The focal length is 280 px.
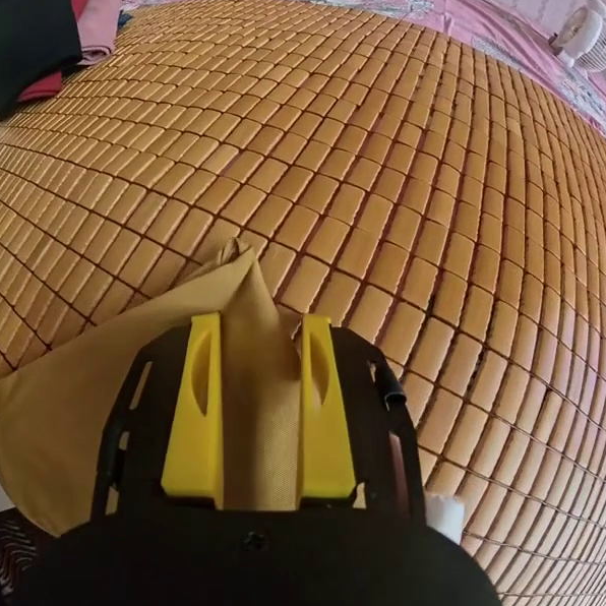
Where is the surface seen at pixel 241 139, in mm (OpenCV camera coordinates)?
(-51, -147, 228)

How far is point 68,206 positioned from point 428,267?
1.023ft

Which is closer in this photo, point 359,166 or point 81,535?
point 81,535

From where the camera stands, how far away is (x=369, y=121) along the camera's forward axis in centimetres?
24.3

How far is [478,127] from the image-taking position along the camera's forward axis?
250mm

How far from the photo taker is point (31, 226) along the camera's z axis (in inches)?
7.61

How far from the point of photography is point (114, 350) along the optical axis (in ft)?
0.499

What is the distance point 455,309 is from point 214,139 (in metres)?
0.241

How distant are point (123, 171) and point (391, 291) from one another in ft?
0.819

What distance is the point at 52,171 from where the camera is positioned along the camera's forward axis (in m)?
0.214

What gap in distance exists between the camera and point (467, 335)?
0.575ft

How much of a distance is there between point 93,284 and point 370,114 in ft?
0.962

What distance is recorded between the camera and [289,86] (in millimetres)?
259

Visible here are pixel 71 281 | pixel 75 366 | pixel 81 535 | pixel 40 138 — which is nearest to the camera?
pixel 81 535

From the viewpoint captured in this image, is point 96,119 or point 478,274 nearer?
point 478,274

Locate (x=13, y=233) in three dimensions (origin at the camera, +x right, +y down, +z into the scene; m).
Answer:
(-0.295, -0.079, 0.191)

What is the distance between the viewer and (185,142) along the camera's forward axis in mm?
226

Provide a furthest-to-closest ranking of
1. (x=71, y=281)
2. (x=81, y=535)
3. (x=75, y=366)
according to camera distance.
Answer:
(x=71, y=281) → (x=75, y=366) → (x=81, y=535)

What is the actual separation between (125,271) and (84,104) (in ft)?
1.028

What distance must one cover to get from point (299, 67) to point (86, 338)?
35.6 cm

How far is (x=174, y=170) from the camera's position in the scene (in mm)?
214

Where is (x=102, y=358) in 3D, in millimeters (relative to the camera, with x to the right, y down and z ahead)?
(-128, 35, 151)

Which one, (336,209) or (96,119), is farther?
(96,119)
